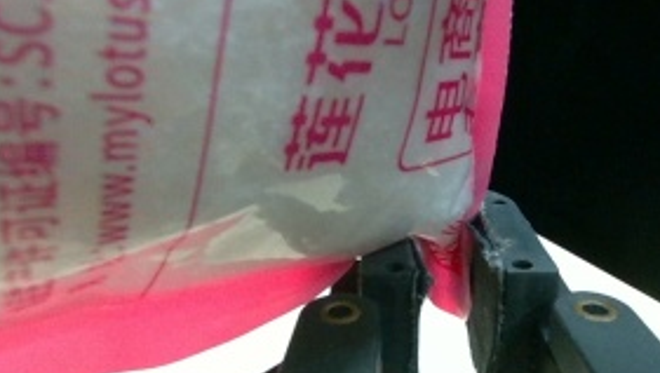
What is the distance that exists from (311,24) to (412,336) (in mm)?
49

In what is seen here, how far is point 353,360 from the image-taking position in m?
0.06

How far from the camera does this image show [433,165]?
80 millimetres

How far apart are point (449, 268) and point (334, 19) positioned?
5.2 centimetres

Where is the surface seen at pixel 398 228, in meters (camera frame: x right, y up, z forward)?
(0.012, -0.007, 0.084)

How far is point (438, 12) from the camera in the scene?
67mm

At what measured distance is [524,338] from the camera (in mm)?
75

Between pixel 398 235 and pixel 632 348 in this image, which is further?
pixel 398 235

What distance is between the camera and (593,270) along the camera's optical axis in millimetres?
298

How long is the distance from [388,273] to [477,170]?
0.03 meters

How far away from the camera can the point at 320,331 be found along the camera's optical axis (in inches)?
2.70

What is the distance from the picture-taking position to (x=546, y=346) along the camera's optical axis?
2.91 inches

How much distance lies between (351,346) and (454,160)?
0.04 m

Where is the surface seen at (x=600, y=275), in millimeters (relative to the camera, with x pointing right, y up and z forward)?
(166, -55, 293)

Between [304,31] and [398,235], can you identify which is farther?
[398,235]

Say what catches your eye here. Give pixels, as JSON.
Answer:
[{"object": "printed bag", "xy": [135, 90]}]

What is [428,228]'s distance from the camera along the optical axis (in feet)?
0.29
